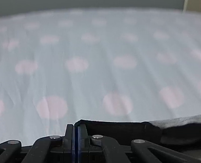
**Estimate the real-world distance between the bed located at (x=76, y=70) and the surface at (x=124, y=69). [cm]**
14 cm

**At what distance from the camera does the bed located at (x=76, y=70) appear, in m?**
0.52 m

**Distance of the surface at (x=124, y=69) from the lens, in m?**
0.54 m

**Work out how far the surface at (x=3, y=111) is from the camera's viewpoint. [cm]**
39 cm

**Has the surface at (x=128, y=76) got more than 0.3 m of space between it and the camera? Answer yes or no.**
Yes

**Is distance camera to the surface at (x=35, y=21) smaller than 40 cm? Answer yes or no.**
No

